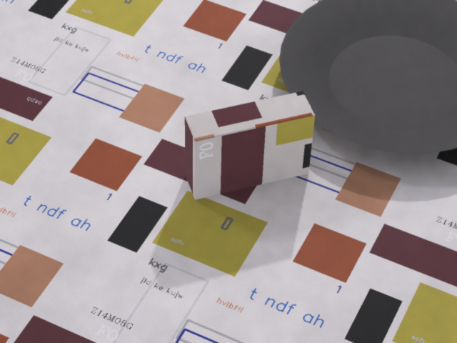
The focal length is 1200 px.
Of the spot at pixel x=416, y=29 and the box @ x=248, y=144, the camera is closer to the box @ x=248, y=144.
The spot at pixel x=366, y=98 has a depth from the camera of 935 millimeters.
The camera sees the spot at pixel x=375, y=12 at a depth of 989 millimeters.
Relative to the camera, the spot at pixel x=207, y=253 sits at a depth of 837 millimeters.
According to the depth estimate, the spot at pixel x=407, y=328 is 799 millimeters from the camera.
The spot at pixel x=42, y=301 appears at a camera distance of 808 millimeters.
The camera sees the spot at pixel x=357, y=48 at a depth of 973 millimeters.
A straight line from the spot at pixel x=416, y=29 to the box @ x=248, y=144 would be 222 millimeters long.
